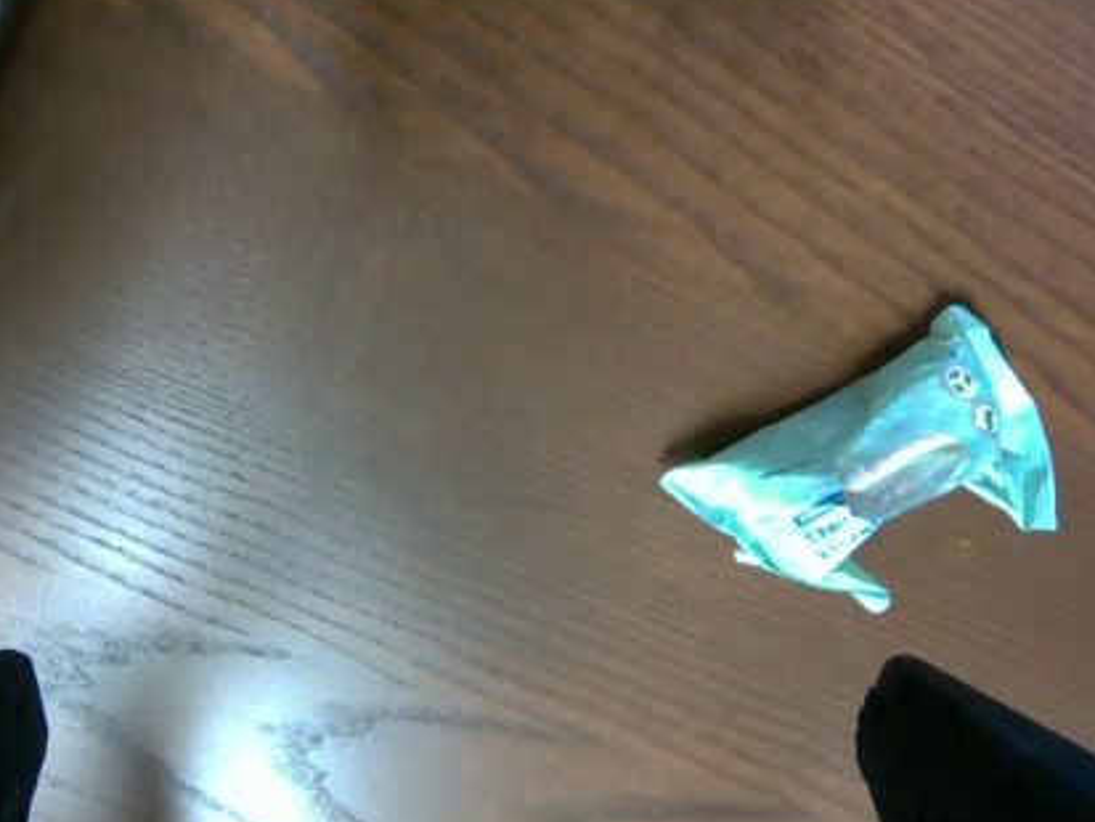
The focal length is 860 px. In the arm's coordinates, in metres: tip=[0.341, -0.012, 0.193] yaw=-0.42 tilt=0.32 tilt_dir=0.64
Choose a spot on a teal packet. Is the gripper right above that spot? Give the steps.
Teal packet: pixel (926, 428)
Spot straight below the gripper: (348, 393)
Error right in the picture ~ 0.186 m
Error up in the picture ~ -0.008 m
Picture right, in the arm's axes = (cos(yaw), sin(yaw)) = (cos(-0.42), sin(-0.42)) = (0.913, -0.408)
Picture up, in the arm's axes = (-sin(yaw), cos(yaw)) = (0.408, 0.913)
Move = error right * picture right + error up * picture up = 0.186 * (0.913, -0.408) + (-0.008) * (0.408, 0.913) = (0.167, -0.083) m
Goal = tip + move = (0.341, -0.012) + (0.167, -0.083) = (0.508, -0.095) m
Distance to move = sqrt(0.167**2 + (-0.083)**2) = 0.186 m
Lined up (within 0.02 m)? 0.186 >= 0.02, so no
